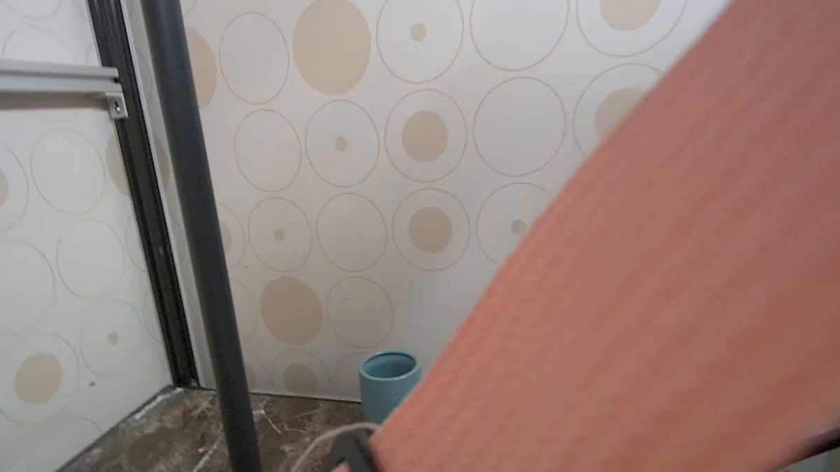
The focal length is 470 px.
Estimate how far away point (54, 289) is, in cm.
59.9
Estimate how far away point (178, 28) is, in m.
0.273
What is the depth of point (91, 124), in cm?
64.1
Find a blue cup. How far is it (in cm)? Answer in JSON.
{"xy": [390, 381], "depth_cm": 53.7}
